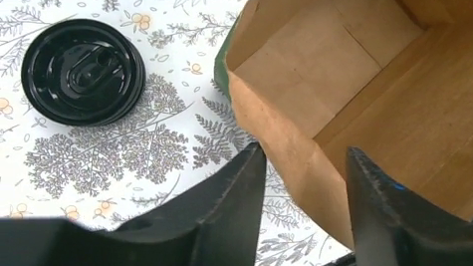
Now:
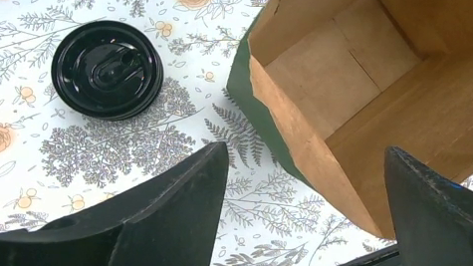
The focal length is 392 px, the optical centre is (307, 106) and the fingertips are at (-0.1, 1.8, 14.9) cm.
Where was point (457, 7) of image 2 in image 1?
out of view
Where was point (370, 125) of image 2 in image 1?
[373, 108]
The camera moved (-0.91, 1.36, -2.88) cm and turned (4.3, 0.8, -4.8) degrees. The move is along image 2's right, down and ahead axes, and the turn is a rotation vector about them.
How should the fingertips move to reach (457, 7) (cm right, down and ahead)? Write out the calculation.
Match in image 1: out of view, so can't triangulate
Depth by eye ≈ 35.3 cm
Right of the camera = (x − centre x) × depth ÷ focal length = (457 − 307) × 35.3 ÷ 392 = 13.5 cm
Down from the camera = (y − centre y) × depth ÷ focal length = (7 − 106) × 35.3 ÷ 392 = -8.9 cm
From the fingertips = (right, down, depth) − fingertips = (13.5, -8.9, 35.3) − (-0.1, 1.8, 14.9) = (13.6, -10.7, 20.4) cm
Between the fingers? no
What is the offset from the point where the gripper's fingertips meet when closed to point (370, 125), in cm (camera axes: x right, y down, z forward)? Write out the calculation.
Match in image 1: (373, 108)
Lens distortion: small
With the camera's turn undone = (373, 108) rotated by (-4.3, -0.8, 4.8) degrees = (366, 143)
Disparity in y = 143 − 125 = 18 px
Pixels from centre = 143 − 106 = 37 px
Depth = (focal length × move down − pixels from centre × move ahead) ÷ disparity = (392 × 1.36 − 37 × (-2.88)) ÷ 18 = (533.12 − (-106.56)) ÷ 18 = 639.68 ÷ 18 = 35.5 cm
Right of the camera = (x − centre x) × depth ÷ focal length = (370 − 307) × 35.5 ÷ 392 = 5.7 cm
Down from the camera = (y − centre y) × depth ÷ focal length = (125 − 106) × 35.5 ÷ 392 = 1.7 cm
From the fingertips = (right, down, depth) − fingertips = (5.7, 1.7, 35.5) − (-0.1, 1.8, 14.9) = (5.8, -0.1, 20.6) cm
Between the fingers? no
